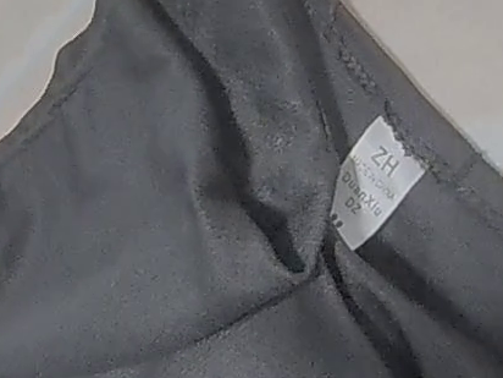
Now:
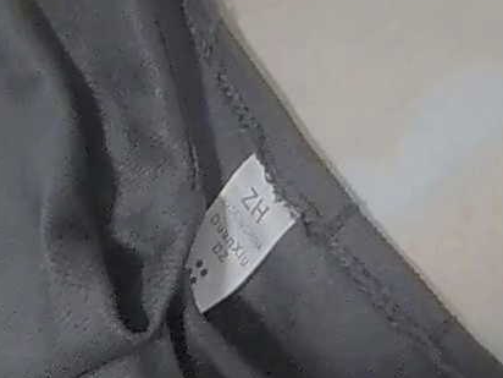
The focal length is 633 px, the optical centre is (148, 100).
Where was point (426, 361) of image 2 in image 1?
out of view
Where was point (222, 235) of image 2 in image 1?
[354, 190]
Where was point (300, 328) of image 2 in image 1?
[439, 263]
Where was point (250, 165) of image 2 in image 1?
[378, 126]
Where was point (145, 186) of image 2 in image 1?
[279, 151]
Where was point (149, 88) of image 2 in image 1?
[278, 63]
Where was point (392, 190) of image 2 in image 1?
out of view
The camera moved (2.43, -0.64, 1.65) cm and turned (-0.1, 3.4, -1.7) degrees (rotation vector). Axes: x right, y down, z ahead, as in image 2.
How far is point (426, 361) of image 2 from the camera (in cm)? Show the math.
In image 1: out of view, so can't triangulate
Estimated depth ≈ 9.7 cm
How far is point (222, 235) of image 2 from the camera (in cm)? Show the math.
In image 1: (354, 190)
Lens distortion: too large to triangulate
Estimated depth ≈ 13.6 cm
